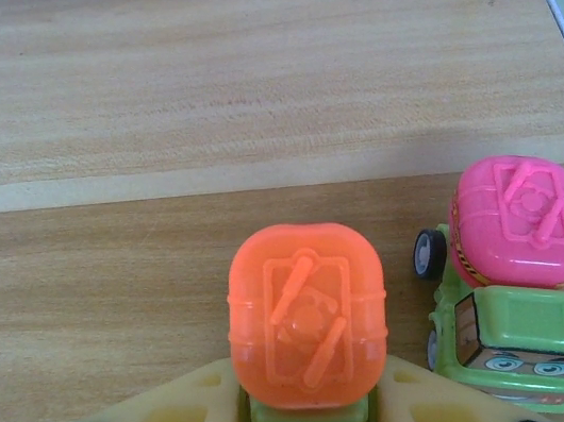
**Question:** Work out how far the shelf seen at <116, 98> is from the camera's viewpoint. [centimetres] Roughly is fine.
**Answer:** ~15 centimetres

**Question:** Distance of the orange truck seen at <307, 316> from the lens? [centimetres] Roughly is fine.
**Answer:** ~7 centimetres

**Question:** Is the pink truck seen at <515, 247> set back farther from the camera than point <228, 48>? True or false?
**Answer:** false

